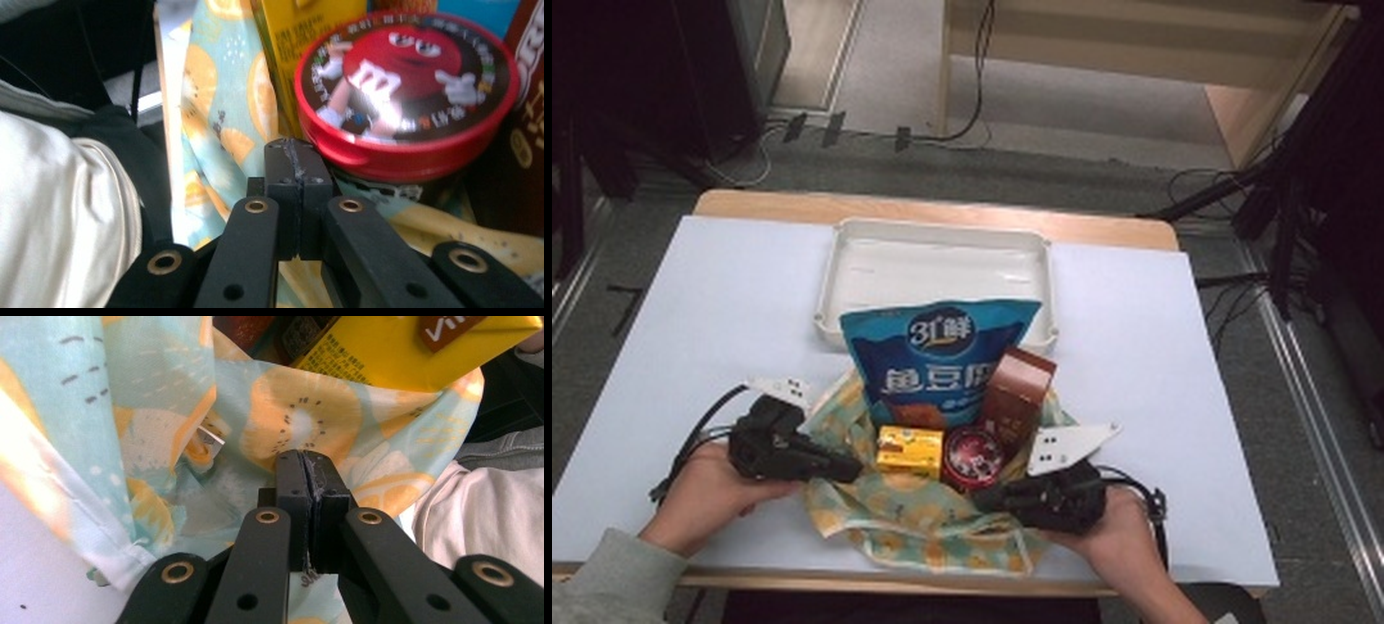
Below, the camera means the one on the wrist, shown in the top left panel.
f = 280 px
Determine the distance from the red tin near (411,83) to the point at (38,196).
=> Around 21.7 cm, point to point.
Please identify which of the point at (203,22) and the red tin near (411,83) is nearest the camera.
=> The red tin near (411,83) is the nearer one.
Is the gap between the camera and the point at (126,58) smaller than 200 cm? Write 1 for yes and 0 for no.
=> 1
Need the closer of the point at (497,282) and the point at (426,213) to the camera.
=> The point at (497,282) is closer to the camera.
